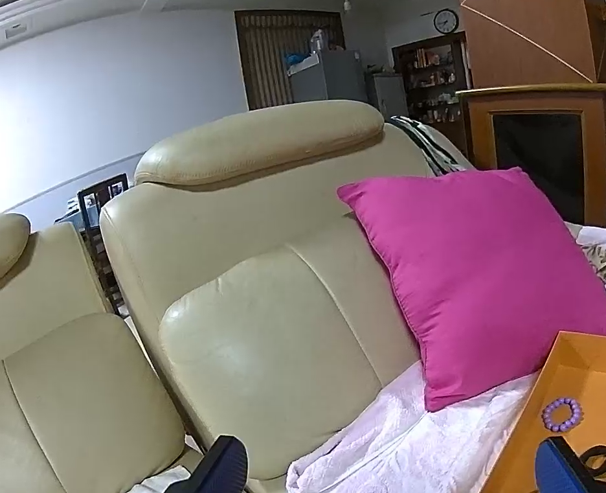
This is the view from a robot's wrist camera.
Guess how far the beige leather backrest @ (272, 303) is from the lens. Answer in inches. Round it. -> 22 in
